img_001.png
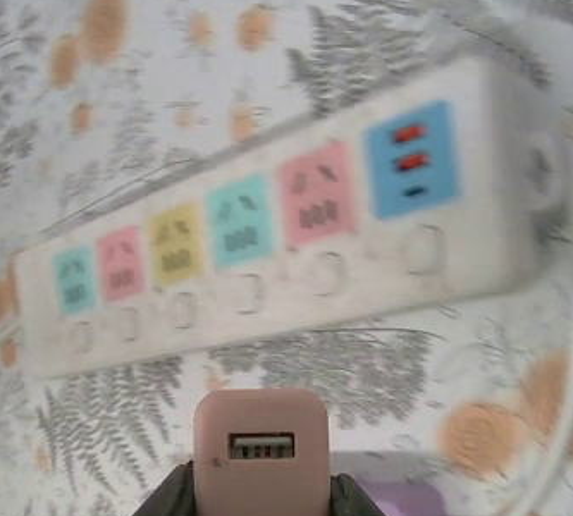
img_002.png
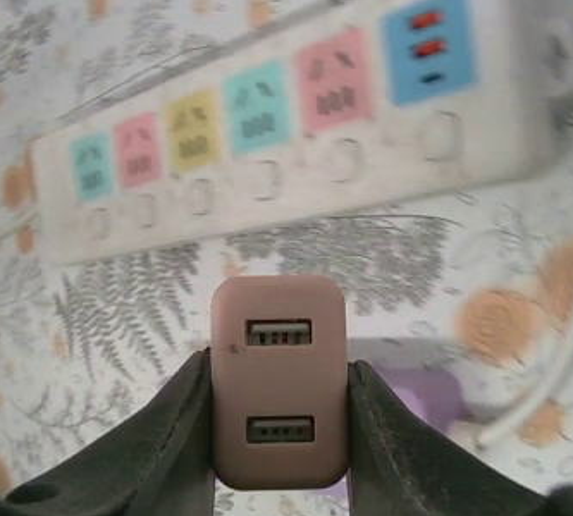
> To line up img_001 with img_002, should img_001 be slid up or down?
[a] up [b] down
a
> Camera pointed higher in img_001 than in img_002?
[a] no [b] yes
b
